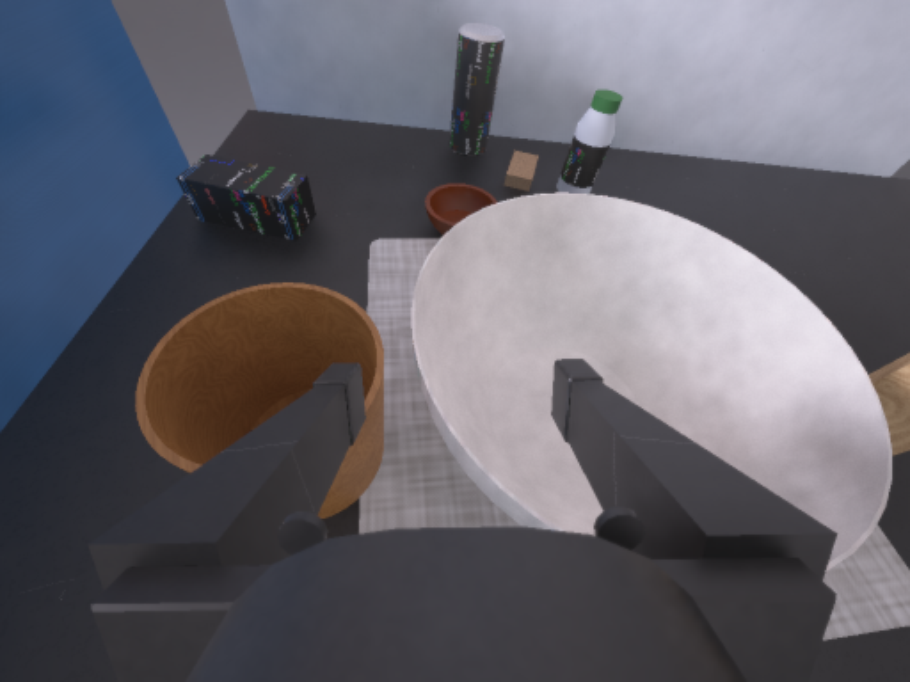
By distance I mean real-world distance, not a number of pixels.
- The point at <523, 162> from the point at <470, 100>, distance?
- ~0.099 m
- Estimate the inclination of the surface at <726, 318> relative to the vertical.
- ~20 degrees
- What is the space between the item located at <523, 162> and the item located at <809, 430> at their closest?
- ~0.205 m
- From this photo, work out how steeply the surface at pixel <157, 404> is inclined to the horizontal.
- ~87 degrees
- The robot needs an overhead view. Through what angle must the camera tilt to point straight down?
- ~37 degrees
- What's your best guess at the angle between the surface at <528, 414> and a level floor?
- ~0 degrees
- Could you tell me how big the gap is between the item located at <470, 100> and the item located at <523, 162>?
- ~0.040 m
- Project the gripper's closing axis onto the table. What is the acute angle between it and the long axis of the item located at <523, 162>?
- ~74 degrees
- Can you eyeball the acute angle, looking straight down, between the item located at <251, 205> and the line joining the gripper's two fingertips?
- ~12 degrees
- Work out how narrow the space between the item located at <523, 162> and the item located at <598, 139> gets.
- ~0.033 m
